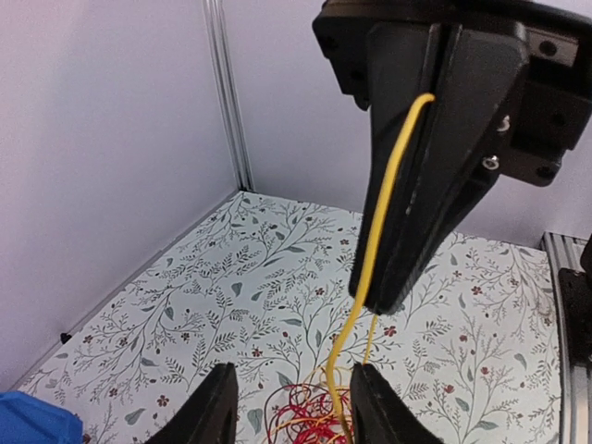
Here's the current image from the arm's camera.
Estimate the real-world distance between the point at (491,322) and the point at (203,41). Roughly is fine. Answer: About 763 millimetres
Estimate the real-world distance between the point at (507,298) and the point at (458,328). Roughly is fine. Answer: About 109 millimetres
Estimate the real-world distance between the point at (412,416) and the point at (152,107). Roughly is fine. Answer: About 623 millimetres
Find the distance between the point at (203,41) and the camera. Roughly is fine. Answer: About 609 millimetres
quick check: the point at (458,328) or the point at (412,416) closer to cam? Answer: The point at (412,416)
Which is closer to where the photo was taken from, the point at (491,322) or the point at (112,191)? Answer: The point at (491,322)
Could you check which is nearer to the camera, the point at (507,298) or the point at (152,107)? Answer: The point at (507,298)
